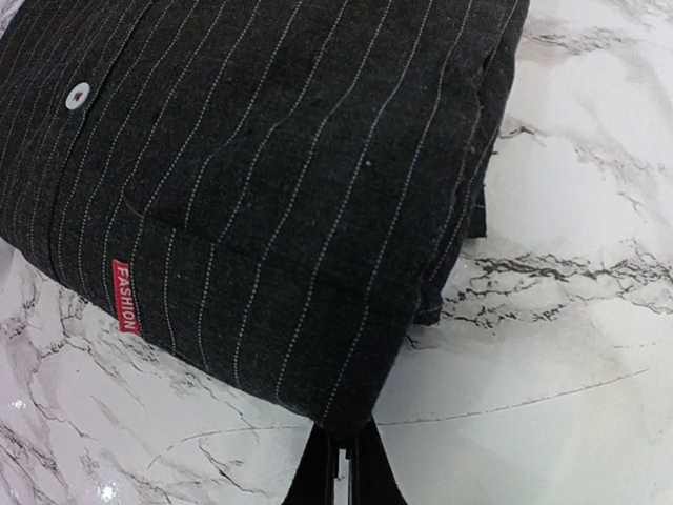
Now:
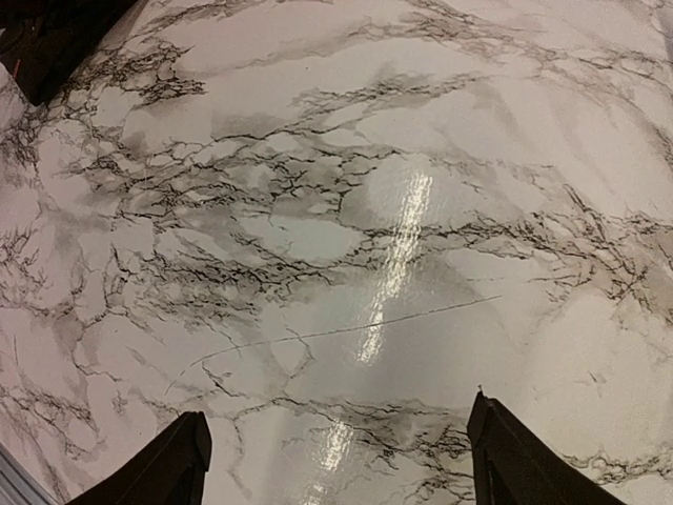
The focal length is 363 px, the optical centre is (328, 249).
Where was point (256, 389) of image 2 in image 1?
[280, 488]
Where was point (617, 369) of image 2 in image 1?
out of view
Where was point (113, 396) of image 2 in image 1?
[80, 453]
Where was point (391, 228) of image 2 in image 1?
[520, 259]
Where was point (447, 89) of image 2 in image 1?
[588, 46]
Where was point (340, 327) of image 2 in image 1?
[423, 416]
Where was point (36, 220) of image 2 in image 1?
out of view
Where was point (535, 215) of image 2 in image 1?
out of view
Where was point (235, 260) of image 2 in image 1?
hidden
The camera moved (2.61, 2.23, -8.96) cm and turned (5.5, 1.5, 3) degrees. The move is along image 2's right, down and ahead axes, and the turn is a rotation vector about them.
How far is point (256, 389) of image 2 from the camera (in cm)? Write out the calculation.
In image 1: (280, 488)
Lens distortion: too large to triangulate
Estimated depth ≈ 19.8 cm
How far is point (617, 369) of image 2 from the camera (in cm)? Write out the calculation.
In image 1: out of view, so can't triangulate
Estimated depth ≈ 15.9 cm
